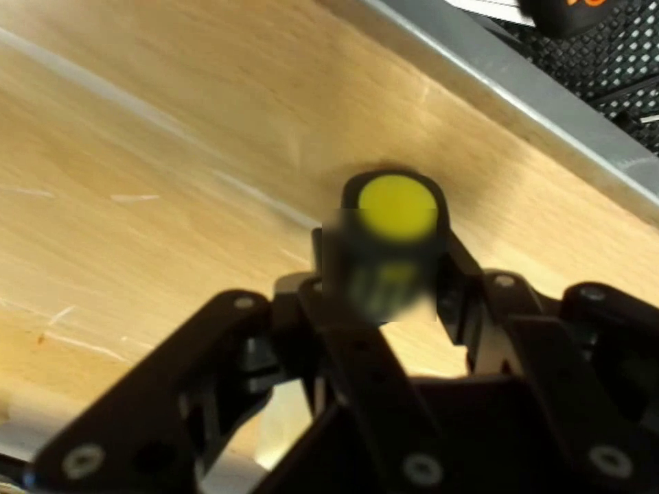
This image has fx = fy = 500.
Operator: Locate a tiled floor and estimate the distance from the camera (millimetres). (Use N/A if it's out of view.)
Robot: N/A
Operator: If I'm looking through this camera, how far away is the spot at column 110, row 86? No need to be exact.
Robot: About 146 mm.
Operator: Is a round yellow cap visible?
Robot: Yes.
